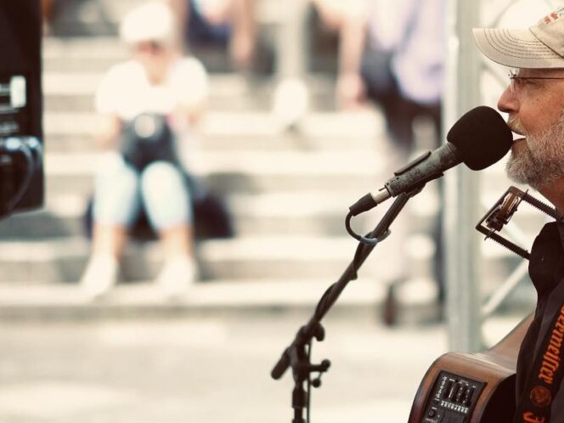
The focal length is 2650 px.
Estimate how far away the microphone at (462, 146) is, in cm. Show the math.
Edges: (353, 215), (488, 106)
Physical span across the view ≈ 30.6 cm
Apparent span = √((488 - 353)² + (215 - 106)²) = 174 px
Distance from the camera = focal length · physical span / apparent span = 2650 · 30.6 / 174 = 466.0 cm
